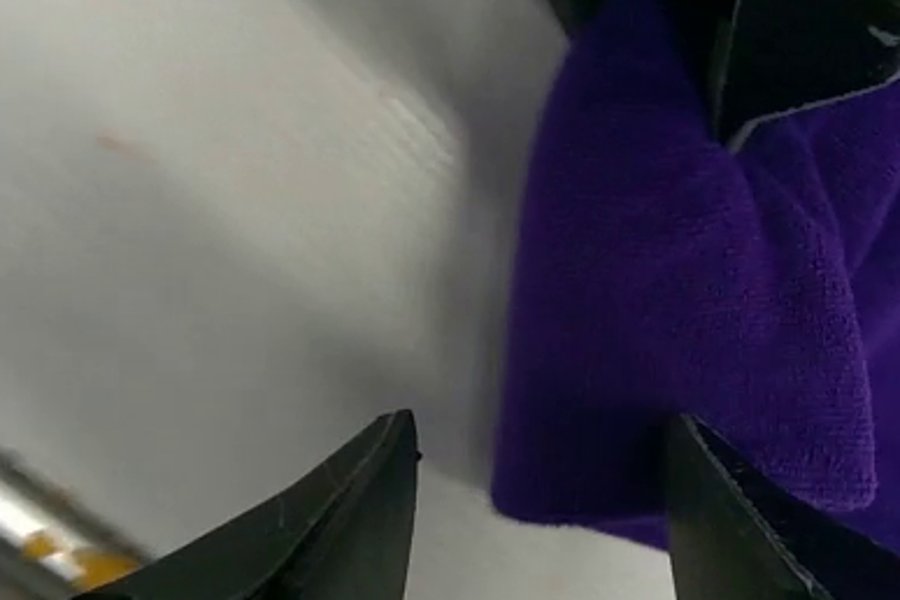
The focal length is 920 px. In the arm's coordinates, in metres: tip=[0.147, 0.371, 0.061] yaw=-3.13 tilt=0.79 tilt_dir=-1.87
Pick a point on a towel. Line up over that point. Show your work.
Towel: at (808, 291)
Going straight down, the gripper lands at: (514, 417)
Error right in the picture ≈ 0.051 m
Error up in the picture ≈ 0.022 m
Picture right, in the arm's axes = (cos(yaw), sin(yaw)) = (cos(-3.13), sin(-3.13)) = (-1.000, -0.012)
Picture up, in the arm's axes = (-sin(yaw), cos(yaw)) = (0.012, -1.000)
Move = error right * picture right + error up * picture up = 0.051 * (-1.000, -0.012) + 0.022 * (0.012, -1.000) = (-0.051, -0.023) m
Goal = tip + move = (0.147, 0.371) + (-0.051, -0.023) = (0.096, 0.348) m
Distance to move = sqrt((-0.051)^2 + (-0.023)^2) = 0.056 m
Lined up before the move (within 0.02 m)? 0.056 >= 0.02, so no
